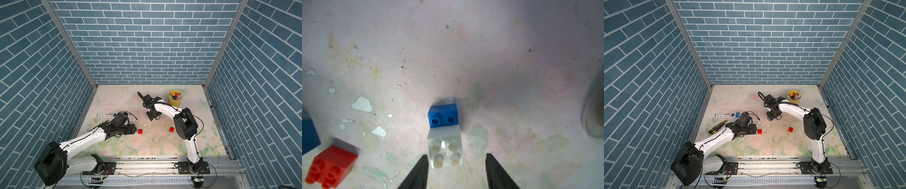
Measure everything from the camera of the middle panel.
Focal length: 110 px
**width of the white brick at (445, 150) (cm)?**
about 3 centimeters

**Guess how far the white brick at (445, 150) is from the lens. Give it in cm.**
about 10 centimeters

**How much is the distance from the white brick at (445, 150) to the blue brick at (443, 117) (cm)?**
about 3 centimeters

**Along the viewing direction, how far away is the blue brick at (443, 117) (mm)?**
about 113 millimeters

